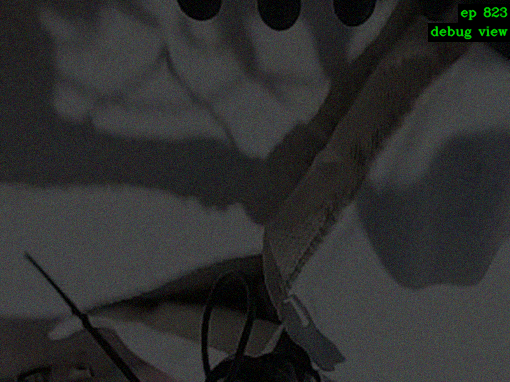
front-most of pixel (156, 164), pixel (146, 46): pixel (146, 46)
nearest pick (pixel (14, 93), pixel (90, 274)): pixel (14, 93)
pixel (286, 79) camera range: 0.326 m
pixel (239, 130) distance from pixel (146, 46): 0.088 m
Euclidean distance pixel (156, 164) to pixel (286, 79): 0.118 m
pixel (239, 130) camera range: 0.364 m
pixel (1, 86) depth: 0.324 m
